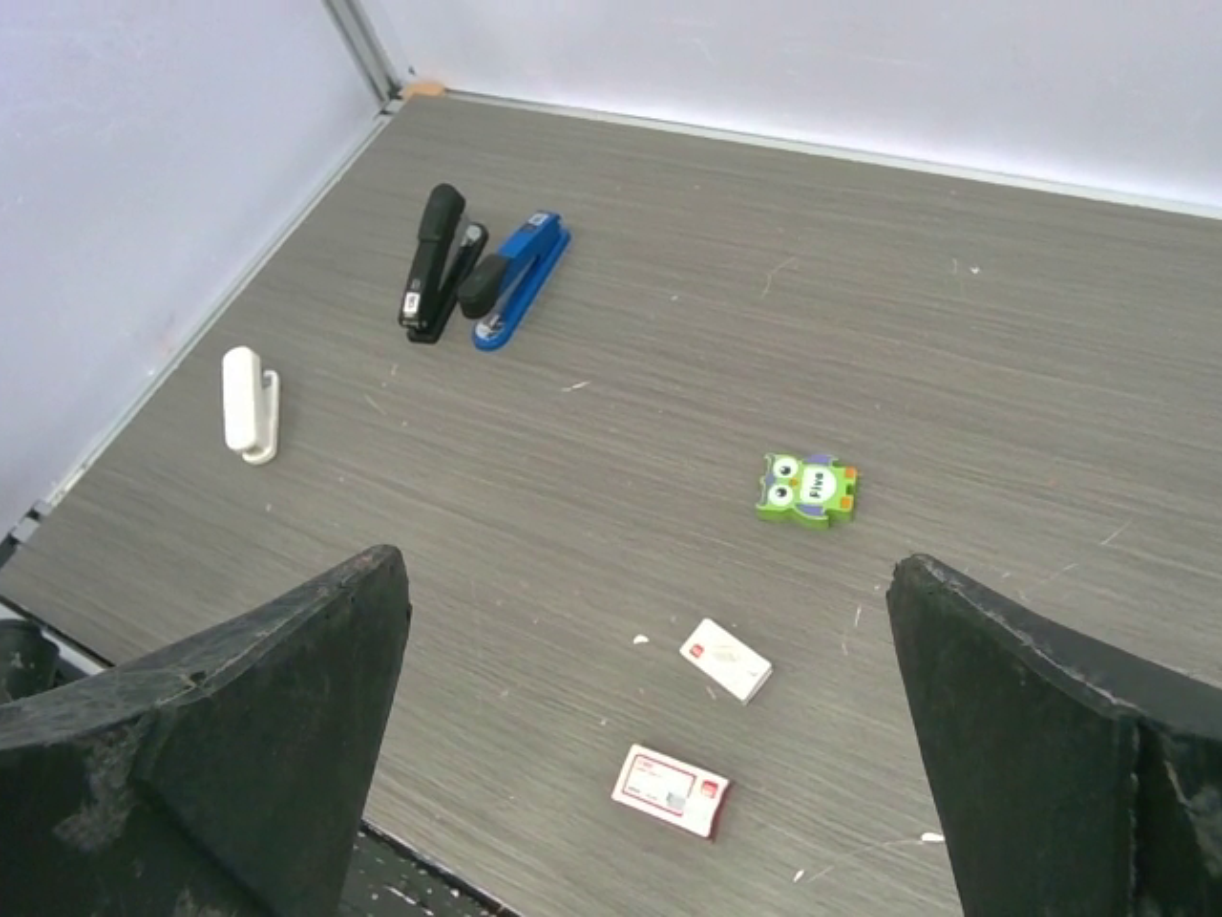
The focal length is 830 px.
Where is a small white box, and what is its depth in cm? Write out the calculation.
Pixel: (726, 660)
Edges: (691, 634), (759, 684)
Size in the image = sqrt((759 - 691)^2 + (684 - 634)^2) = 84 px
Actual size ≈ 5.7 cm
Distance from the camera = focal length * actual size / size in the image = 830 * 5.7 / 84 = 56.3 cm
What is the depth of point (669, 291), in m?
0.754
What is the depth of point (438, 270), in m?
0.772
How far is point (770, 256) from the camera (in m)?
0.749
